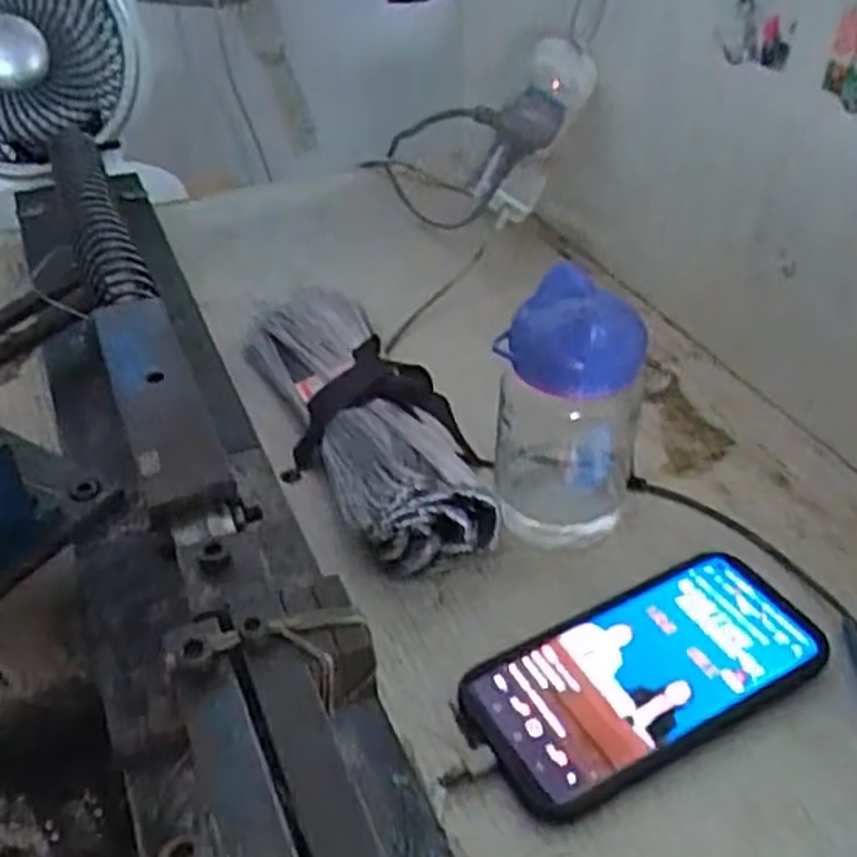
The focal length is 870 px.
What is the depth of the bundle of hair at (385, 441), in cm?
53.2
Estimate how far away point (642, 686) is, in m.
0.40
